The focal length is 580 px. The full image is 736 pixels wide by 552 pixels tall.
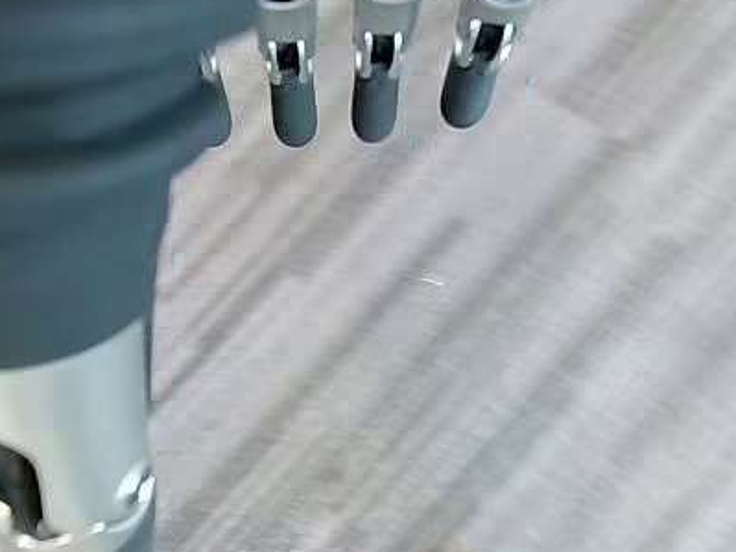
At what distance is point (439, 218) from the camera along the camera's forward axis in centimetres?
62.9

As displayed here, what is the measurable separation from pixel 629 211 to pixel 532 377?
189 millimetres

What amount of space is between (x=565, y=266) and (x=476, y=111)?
44.7 cm

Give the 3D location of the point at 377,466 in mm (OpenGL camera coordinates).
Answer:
(7, -184, -583)

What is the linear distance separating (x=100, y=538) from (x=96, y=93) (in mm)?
64

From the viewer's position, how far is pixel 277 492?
1.914ft

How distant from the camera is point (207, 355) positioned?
24.31 inches

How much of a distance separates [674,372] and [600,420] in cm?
7.9

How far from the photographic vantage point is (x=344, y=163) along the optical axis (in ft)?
2.140

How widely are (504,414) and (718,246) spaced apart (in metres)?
0.252

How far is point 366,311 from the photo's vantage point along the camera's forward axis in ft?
2.014

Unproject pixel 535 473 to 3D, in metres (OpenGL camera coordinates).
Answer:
(0.148, -0.179, -0.578)

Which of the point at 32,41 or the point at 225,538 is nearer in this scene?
the point at 32,41

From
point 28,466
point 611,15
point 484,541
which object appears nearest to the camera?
point 28,466

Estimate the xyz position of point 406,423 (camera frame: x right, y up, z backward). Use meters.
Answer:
(0.035, -0.143, -0.590)

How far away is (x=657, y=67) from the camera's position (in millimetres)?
648

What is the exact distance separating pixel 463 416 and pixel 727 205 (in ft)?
1.039

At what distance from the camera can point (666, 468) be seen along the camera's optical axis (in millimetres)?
577

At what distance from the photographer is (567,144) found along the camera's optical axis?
0.638m

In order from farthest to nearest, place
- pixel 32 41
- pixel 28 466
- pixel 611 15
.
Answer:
pixel 611 15 > pixel 28 466 > pixel 32 41

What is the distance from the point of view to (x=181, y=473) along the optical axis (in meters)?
0.594

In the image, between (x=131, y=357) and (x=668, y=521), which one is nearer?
(x=131, y=357)
